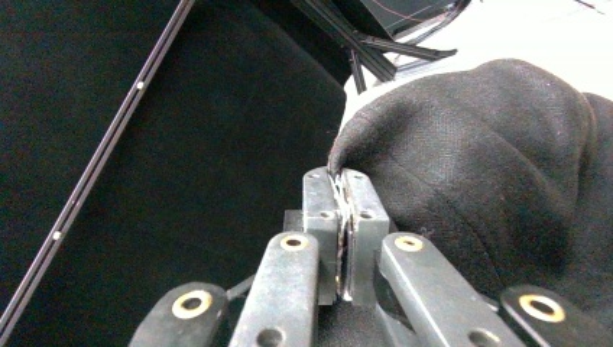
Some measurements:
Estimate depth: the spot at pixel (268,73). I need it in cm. 136.5 cm
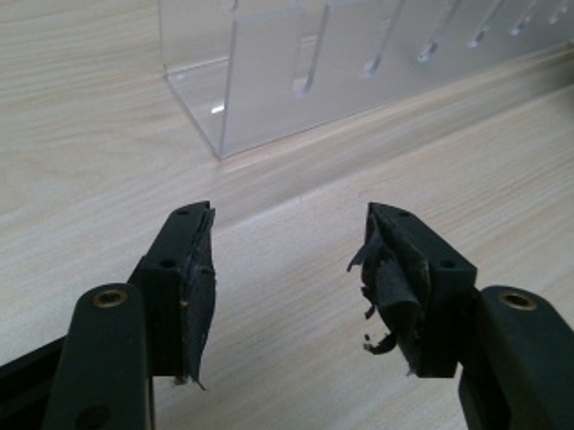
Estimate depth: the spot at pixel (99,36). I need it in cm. 21.1 cm
